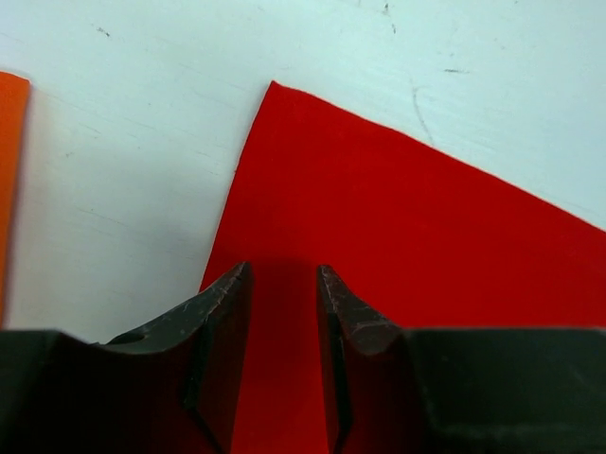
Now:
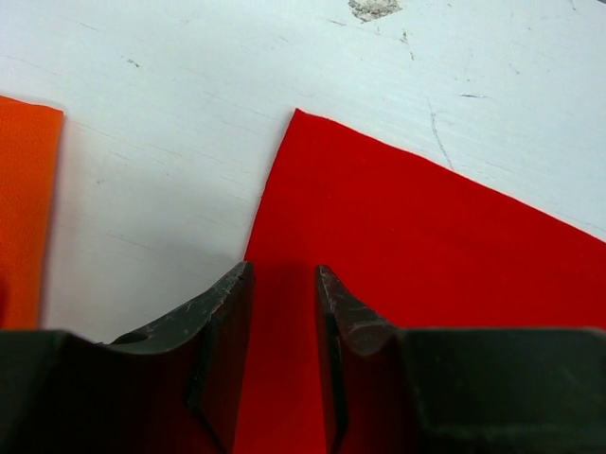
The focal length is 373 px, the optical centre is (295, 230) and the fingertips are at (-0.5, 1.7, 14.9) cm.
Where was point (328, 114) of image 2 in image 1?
[305, 87]
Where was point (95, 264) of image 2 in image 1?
[64, 242]
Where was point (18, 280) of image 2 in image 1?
out of view
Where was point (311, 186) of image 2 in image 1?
[287, 161]
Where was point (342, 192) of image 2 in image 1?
[319, 168]
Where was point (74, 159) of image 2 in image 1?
[42, 131]
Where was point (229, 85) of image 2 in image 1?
[203, 56]
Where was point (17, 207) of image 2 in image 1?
out of view
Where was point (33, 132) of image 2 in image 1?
out of view
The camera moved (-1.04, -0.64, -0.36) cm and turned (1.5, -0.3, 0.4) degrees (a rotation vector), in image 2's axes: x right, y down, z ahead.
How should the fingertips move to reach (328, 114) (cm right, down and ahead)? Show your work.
Match in image 1: (305, 87)
Lens distortion: small
Corrected for the turn = (305, 87) rotated by (-1.5, 0.3, -0.4) degrees = (306, 98)
Disparity in x = 306 − 328 = -22 px
Pixels from centre = 306 − 295 = 11 px
Depth = (focal length × move right − pixels from centre × move ahead) ÷ disparity = (373 × (-1.04) − 11 × (-0.36)) ÷ (-22) = (-387.92 − (-3.96)) ÷ (-22) = -383.96 ÷ (-22) = 17.5 cm
Right of the camera = (x − centre x) × depth ÷ focal length = (328 − 295) × 17.5 ÷ 373 = 1.5 cm
Down from the camera = (y − centre y) × depth ÷ focal length = (114 − 230) × 17.5 ÷ 373 = -5.4 cm
From the fingertips = (right, down, depth) − fingertips = (1.5, -5.4, 17.5) − (-0.5, 1.7, 14.9) = (2.0, -7.1, 2.6) cm
Is that point where the fingertips would close? no
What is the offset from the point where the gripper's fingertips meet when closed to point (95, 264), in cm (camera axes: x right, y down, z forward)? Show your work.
Match in image 1: (64, 242)
Lens distortion: small
Corrected for the turn = (64, 242) rotated by (-1.5, 0.3, -0.4) degrees = (67, 253)
Disparity in x = 67 − 95 = -28 px
Pixels from centre = 67 − 295 = -228 px
Depth = (focal length × move right − pixels from centre × move ahead) ÷ disparity = (373 × (-1.04) − (-228) × (-0.36)) ÷ (-28) = (-387.92 − 82.08) ÷ (-28) = -470 ÷ (-28) = 16.8 cm
Right of the camera = (x − centre x) × depth ÷ focal length = (95 − 295) × 16.8 ÷ 373 = -9.0 cm
Down from the camera = (y − centre y) × depth ÷ focal length = (264 − 230) × 16.8 ÷ 373 = 1.5 cm
From the fingertips = (right, down, depth) − fingertips = (-9.0, 1.5, 16.8) − (-0.5, 1.7, 14.9) = (-8.5, -0.2, 1.9) cm
Is that point where the fingertips would close? no
